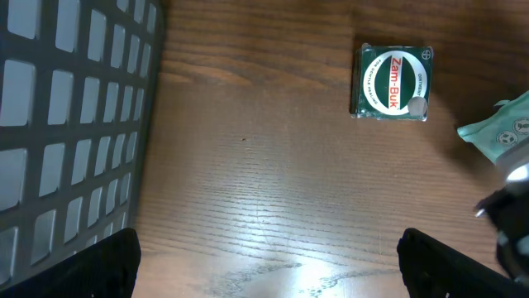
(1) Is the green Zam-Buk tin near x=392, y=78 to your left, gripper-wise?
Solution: no
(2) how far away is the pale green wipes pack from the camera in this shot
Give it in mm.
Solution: approx. 226mm
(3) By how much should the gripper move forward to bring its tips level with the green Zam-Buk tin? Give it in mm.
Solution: approx. 167mm
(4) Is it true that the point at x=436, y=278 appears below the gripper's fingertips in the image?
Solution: yes
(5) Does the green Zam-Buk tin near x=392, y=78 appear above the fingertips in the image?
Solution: yes
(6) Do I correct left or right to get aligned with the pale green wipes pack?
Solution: right
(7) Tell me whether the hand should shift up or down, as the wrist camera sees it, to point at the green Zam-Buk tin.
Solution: up
